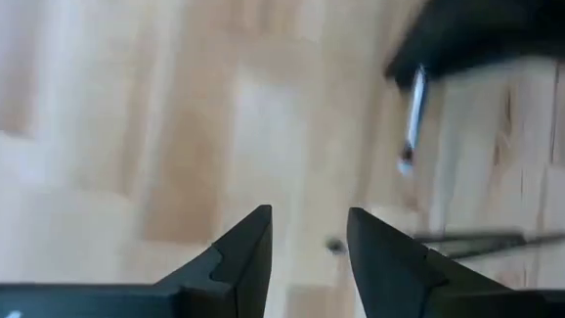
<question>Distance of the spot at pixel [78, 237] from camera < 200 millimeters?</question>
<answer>Yes.</answer>
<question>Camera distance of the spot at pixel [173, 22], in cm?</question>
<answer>About 16.4 centimeters.</answer>
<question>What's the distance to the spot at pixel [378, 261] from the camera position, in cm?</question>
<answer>About 8.0 centimeters.</answer>
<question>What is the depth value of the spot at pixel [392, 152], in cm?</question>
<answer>About 19.1 centimeters.</answer>
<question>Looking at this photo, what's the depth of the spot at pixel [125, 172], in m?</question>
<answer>About 0.156 meters.</answer>
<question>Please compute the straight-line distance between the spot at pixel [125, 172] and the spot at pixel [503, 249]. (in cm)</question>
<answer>About 24.0 centimeters.</answer>
